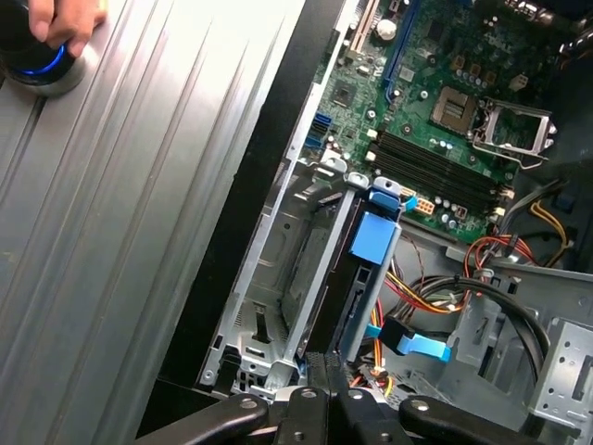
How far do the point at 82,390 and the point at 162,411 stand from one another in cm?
22.2

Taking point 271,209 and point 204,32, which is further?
point 204,32

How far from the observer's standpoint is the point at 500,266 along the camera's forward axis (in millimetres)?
348

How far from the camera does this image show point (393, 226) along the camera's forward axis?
0.219m

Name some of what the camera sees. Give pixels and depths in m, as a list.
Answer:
- disk (361, 288): 0.221 m

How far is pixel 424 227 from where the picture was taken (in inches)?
14.90

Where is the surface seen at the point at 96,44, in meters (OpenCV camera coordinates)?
(-0.192, -0.175, 0.348)

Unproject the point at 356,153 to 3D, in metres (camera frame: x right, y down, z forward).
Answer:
(0.059, -0.073, 0.361)

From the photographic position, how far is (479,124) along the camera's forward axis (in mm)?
378

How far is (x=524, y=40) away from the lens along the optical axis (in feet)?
1.257

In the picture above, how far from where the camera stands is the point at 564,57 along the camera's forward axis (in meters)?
0.379

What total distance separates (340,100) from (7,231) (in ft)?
1.111

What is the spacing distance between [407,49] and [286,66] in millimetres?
232

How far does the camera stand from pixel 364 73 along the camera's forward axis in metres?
0.361

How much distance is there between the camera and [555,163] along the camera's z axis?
0.348 metres

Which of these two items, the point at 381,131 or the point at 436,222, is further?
the point at 436,222

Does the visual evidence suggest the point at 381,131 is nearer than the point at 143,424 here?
No

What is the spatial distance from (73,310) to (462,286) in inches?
14.40
